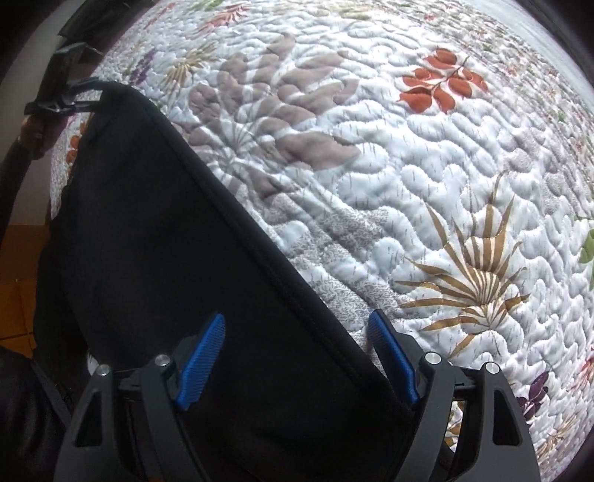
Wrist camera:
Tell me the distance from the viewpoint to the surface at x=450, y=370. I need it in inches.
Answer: ~2.4 inches
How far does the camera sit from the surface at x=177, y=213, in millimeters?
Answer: ~150 millimeters
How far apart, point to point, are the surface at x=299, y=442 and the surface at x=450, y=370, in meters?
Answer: ~0.123 meters
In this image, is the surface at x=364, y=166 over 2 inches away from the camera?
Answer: Yes
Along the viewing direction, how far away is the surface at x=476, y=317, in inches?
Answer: ~4.2 inches
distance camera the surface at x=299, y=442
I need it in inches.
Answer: ~4.8 inches
